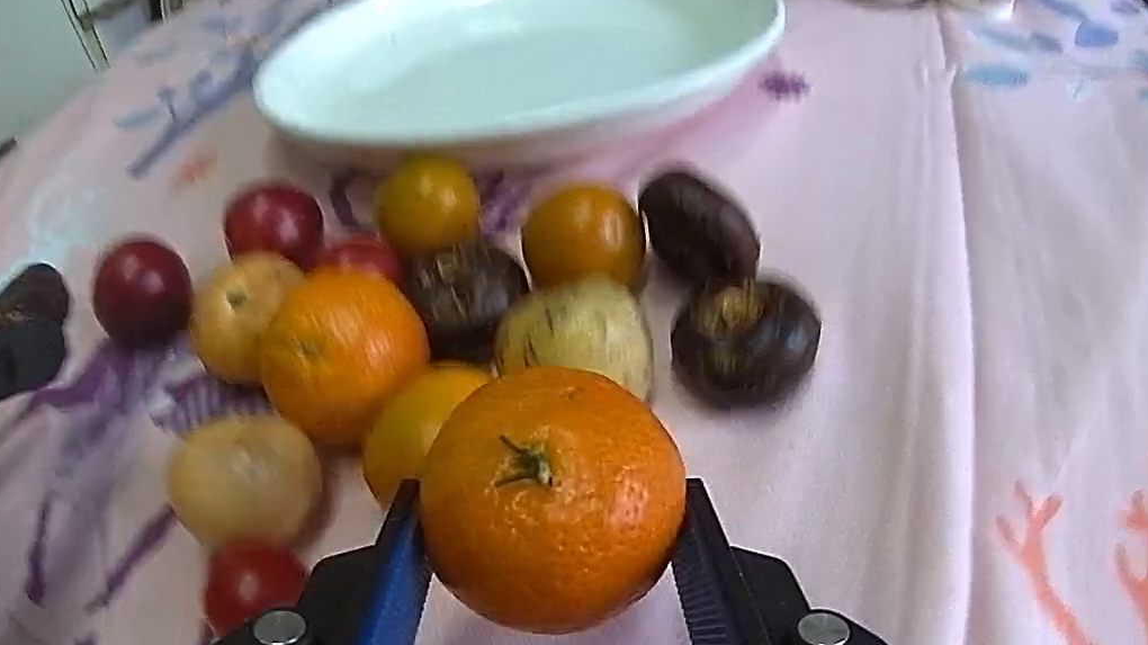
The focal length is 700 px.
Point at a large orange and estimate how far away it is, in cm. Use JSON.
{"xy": [553, 487], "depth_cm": 9.8}
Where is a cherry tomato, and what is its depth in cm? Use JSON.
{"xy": [253, 579], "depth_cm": 13.8}
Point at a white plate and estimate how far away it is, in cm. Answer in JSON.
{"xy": [540, 55], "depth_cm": 34.7}
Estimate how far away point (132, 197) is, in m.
0.33
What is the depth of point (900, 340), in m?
0.18
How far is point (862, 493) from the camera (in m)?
0.15
